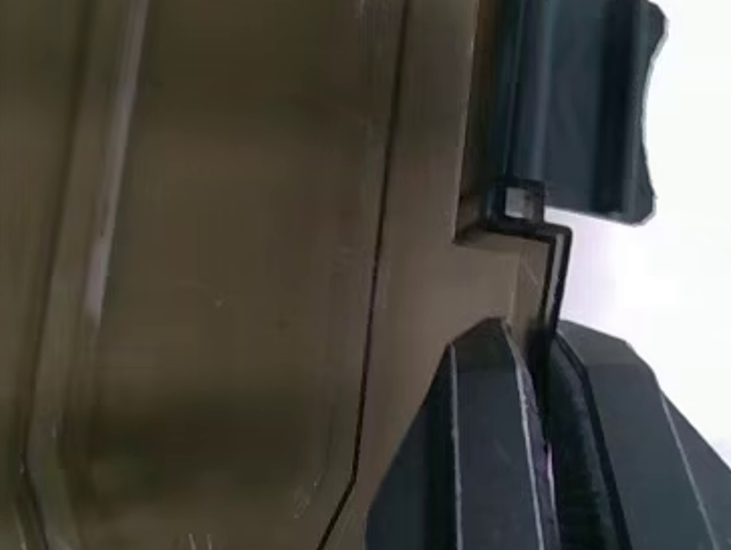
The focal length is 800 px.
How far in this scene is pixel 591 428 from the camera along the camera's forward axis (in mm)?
71

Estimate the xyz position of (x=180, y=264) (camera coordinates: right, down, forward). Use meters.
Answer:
(-0.025, -0.001, 0.113)

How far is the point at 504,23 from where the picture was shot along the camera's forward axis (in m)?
0.098

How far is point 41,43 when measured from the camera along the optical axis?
11.0cm

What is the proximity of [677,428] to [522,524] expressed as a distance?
0.020m

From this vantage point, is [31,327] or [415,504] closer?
[415,504]

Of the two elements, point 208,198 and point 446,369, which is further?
point 208,198

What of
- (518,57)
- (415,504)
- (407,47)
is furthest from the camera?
(407,47)

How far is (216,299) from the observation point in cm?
11.3

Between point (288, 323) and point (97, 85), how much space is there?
4.2 centimetres

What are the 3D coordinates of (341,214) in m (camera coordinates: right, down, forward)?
(-0.003, -0.009, 0.119)

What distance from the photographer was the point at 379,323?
116mm

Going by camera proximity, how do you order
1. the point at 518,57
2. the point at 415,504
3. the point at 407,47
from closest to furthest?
the point at 415,504, the point at 518,57, the point at 407,47

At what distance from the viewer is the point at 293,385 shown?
11.3 cm

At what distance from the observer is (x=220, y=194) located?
115 millimetres

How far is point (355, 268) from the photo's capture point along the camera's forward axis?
0.118 metres

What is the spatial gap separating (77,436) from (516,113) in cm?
6.9

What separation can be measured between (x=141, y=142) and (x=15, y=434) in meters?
0.042

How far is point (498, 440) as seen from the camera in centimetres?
6.9

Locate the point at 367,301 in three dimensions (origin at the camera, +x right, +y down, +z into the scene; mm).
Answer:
(0, 4, 117)

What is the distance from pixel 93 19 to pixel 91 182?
23 mm

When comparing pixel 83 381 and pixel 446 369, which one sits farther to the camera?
pixel 83 381
